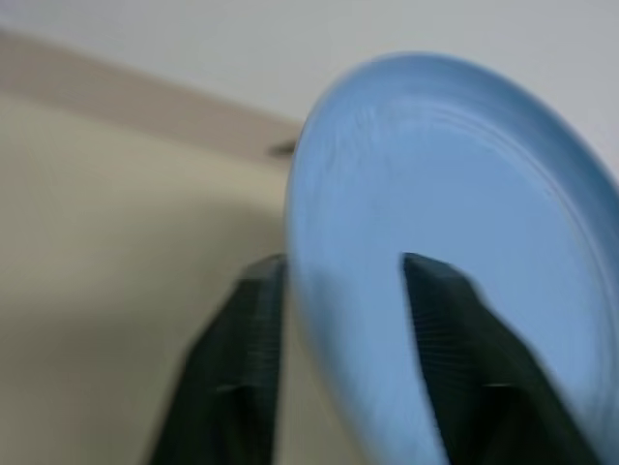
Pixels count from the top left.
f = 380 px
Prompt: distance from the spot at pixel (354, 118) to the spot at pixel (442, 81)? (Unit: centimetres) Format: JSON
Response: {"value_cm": 6.0}

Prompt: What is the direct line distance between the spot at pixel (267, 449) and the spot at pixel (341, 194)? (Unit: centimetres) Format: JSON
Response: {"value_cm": 9.2}

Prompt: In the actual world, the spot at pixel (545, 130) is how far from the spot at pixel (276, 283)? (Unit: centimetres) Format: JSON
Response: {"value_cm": 19.2}

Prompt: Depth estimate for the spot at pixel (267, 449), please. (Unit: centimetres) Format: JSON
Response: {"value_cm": 6.8}

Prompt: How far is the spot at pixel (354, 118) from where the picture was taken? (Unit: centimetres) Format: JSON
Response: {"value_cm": 16.3}

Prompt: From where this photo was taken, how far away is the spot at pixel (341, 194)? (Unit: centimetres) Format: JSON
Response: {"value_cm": 14.1}

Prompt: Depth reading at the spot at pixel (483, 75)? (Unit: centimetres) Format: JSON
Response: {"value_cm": 19.7}

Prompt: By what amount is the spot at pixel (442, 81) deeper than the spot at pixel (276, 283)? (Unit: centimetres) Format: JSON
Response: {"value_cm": 10.4}

